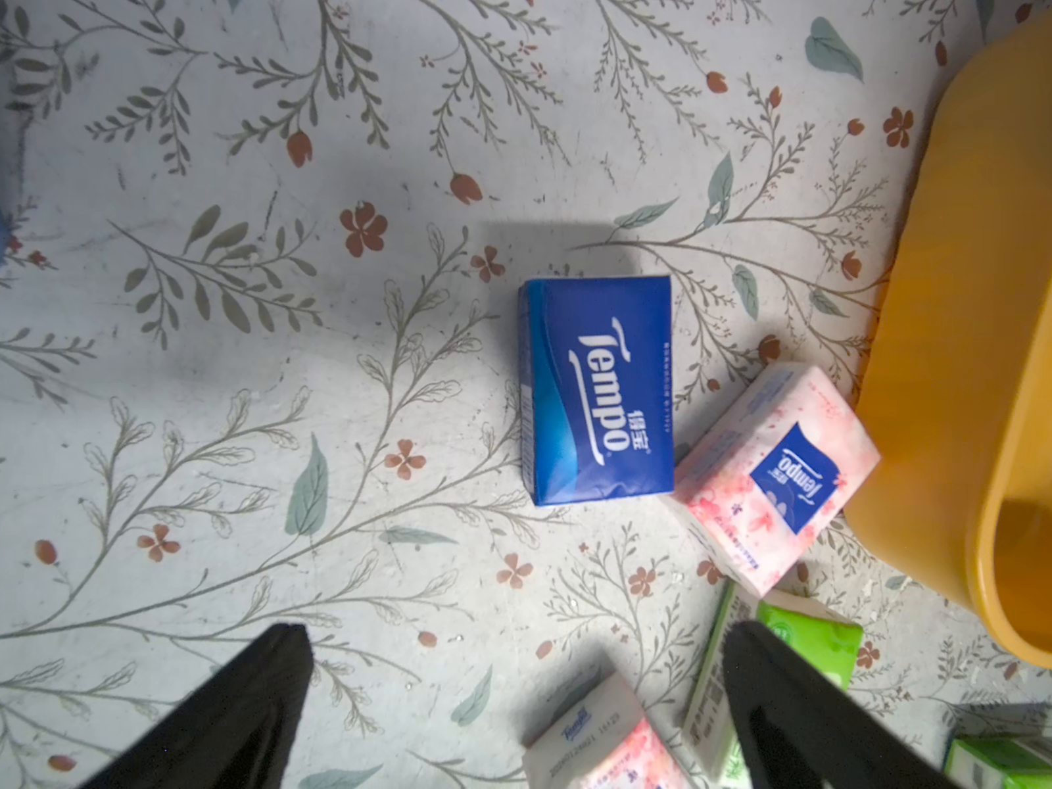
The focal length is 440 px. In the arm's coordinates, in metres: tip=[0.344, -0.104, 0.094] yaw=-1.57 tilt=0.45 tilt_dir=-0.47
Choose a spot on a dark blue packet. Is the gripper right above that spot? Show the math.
Dark blue packet: pixel (596, 390)
Spot straight below the gripper: (465, 516)
Error right in the image: about 0.041 m
Error up in the image: about 0.048 m
Image right, in the arm's axes = (cos(yaw), sin(yaw)) = (cos(-1.57), sin(-1.57)) = (0.001, -1.000)
Image up, in the arm's axes = (-sin(yaw), cos(yaw)) = (1.000, 0.001)
Move = error right * image right + error up * image up = 0.041 * (0.001, -1.000) + 0.048 * (1.000, 0.001) = (0.048, -0.041) m
Target = tip + move = (0.344, -0.104) + (0.048, -0.041) = (0.392, -0.145) m
Length of the move = sqrt(0.048^2 + (-0.041)^2) = 0.063 m
Lined up (within 0.02 m)? 0.063 >= 0.02, so no
